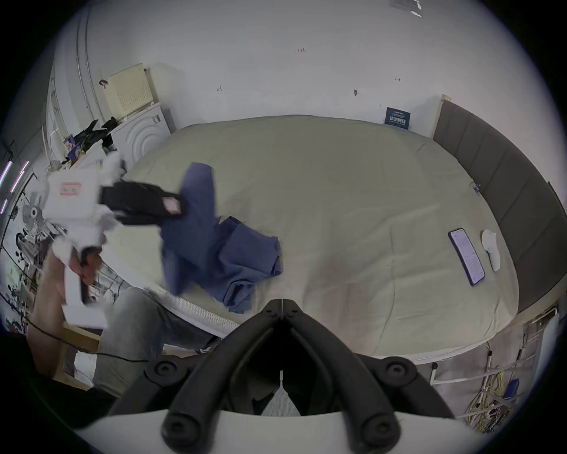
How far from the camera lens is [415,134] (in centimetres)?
74.2

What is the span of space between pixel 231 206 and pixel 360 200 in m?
0.341

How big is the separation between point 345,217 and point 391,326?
255mm

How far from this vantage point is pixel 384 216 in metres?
0.365

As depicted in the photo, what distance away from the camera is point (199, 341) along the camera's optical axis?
442 mm

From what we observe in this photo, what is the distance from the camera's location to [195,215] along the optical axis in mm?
229

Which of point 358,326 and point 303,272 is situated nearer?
point 358,326

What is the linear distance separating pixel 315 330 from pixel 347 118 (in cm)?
118.9

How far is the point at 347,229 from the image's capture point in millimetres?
355

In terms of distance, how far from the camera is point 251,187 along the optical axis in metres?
0.474

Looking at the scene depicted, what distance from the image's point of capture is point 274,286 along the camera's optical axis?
0.974 feet

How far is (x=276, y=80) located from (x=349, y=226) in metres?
1.096

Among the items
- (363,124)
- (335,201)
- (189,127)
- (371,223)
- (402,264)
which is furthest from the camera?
(189,127)

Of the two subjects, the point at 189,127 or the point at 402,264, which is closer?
the point at 402,264

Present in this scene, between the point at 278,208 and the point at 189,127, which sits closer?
the point at 278,208

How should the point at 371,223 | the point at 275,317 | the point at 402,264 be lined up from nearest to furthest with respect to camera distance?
the point at 275,317 → the point at 402,264 → the point at 371,223

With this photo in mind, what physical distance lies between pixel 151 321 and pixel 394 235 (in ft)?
2.016

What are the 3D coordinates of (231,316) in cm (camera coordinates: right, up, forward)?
(-9.6, -16.4, 27.2)

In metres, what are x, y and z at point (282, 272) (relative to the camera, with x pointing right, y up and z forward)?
(-0.002, -0.085, 0.312)

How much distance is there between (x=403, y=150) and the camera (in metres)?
0.570

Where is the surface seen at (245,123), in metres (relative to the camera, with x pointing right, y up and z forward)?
(-0.245, 0.670, 0.930)

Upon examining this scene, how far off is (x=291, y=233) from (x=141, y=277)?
0.420 metres

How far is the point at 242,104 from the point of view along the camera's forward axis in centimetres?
101.4
